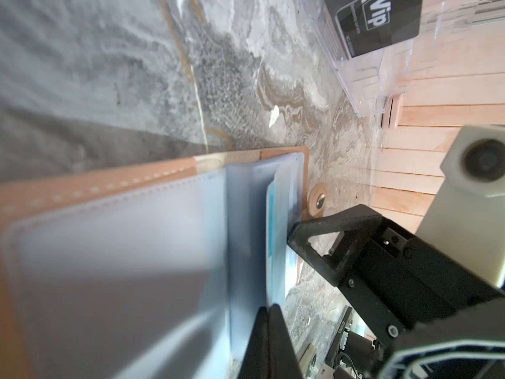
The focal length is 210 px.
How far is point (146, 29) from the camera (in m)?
0.06
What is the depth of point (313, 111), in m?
0.16
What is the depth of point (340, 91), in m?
0.20
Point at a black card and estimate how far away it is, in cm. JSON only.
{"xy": [374, 24], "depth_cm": 15.3}
